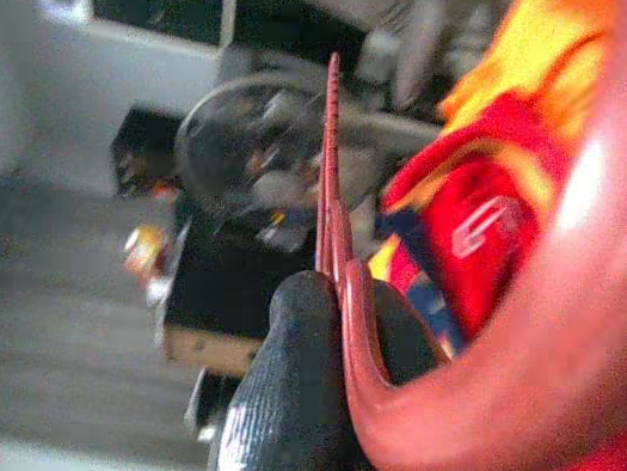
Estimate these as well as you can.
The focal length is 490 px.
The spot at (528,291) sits 5.0 centimetres from the camera.
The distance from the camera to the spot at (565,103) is 31.0 centimetres.
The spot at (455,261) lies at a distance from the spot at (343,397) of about 25.7 centimetres.
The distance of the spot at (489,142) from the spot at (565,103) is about 5.2 centimetres.
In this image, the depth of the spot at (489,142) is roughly 31.6 centimetres.
